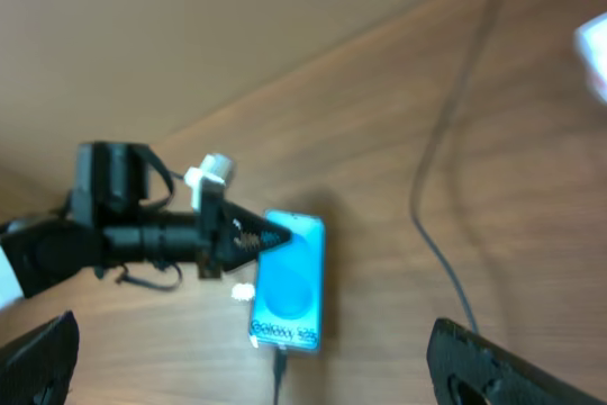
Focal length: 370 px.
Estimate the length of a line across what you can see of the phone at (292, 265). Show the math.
Actual size ≈ 14.2 cm
Opposite edges: (283, 346), (299, 214)
Size in the image = √((299 - 283)² + (346 - 214)²) = 133 px
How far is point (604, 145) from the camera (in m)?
0.30
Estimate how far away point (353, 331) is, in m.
0.36
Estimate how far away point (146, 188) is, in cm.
37.5
